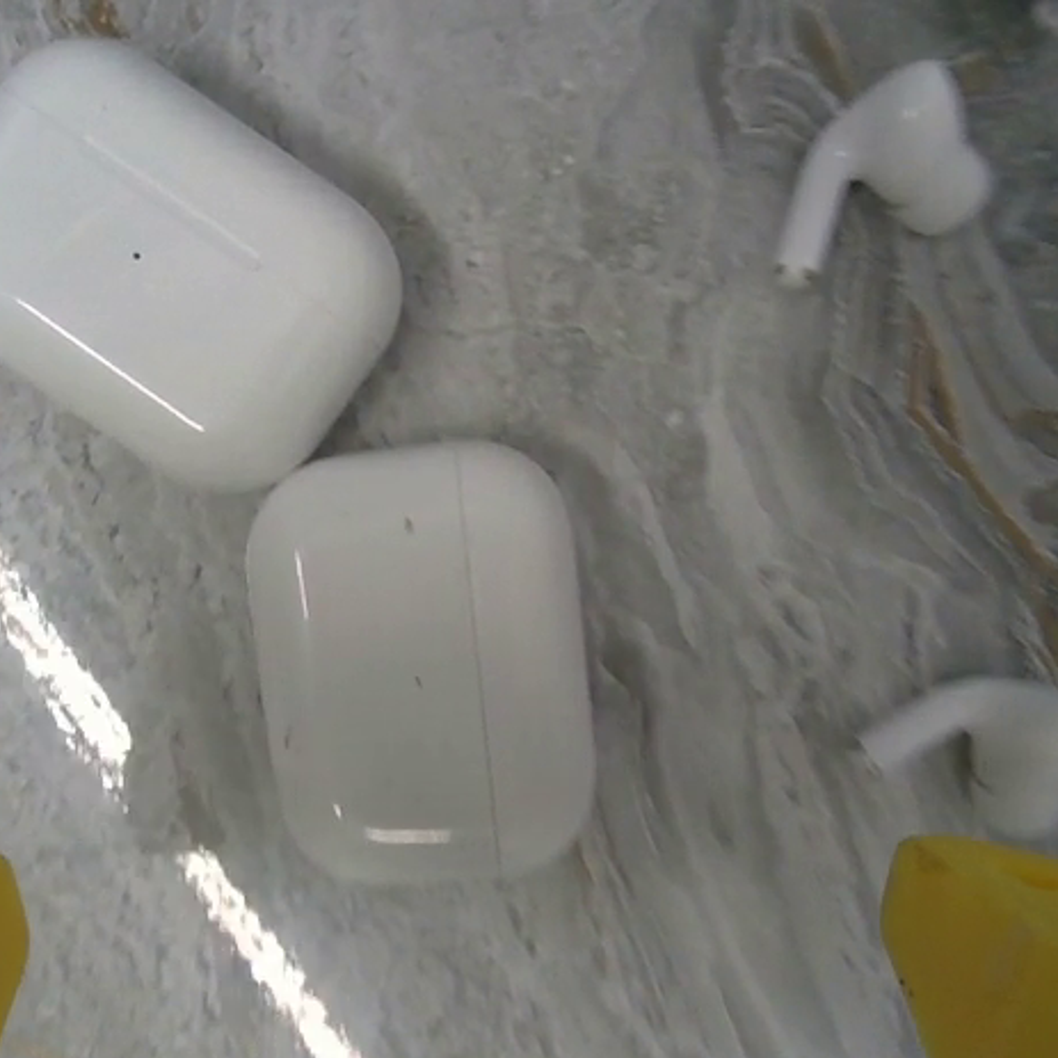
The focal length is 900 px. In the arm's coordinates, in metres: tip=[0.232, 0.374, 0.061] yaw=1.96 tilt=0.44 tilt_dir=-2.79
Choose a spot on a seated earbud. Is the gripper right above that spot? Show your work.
Seated earbud: at (901, 142)
Spot straight below the gripper: (451, 818)
Offset right in the picture ≈ 0.061 m
Offset up in the picture ≈ 0.088 m
Picture right, in the arm's axes = (cos(yaw), sin(yaw)) = (cos(1.96), sin(1.96)) = (-0.379, 0.925)
Picture up, in the arm's axes = (-sin(yaw), cos(yaw)) = (-0.925, -0.379)
Move = offset right * picture right + offset up * picture up = 0.061 * (-0.379, 0.925) + 0.088 * (-0.925, -0.379) = (-0.105, 0.023) m
New position = tip + move = (0.232, 0.374) + (-0.105, 0.023) = (0.127, 0.397) m
Length of the move = sqrt((-0.105)^2 + 0.023^2) = 0.107 m
Lined up (within 0.02 m)? 0.107 >= 0.02, so no
